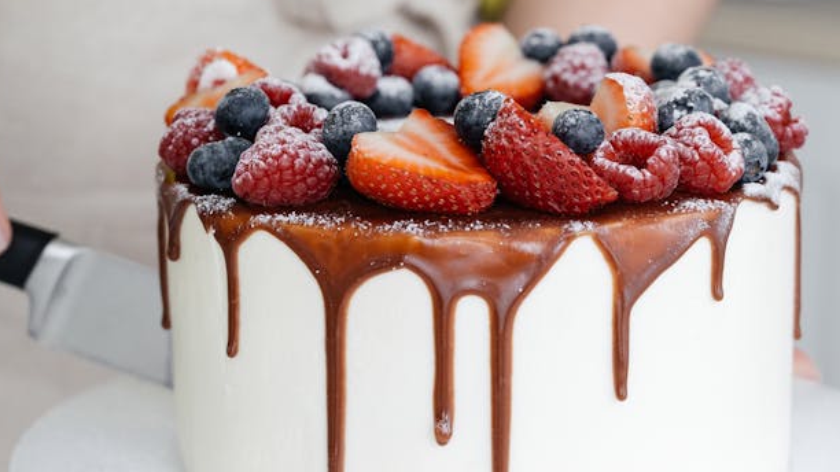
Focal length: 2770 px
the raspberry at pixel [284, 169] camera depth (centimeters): 73
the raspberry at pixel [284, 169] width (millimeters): 21
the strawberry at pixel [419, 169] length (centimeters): 4
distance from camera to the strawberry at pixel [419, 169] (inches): 28
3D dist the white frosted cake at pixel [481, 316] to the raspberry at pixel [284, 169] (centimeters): 7
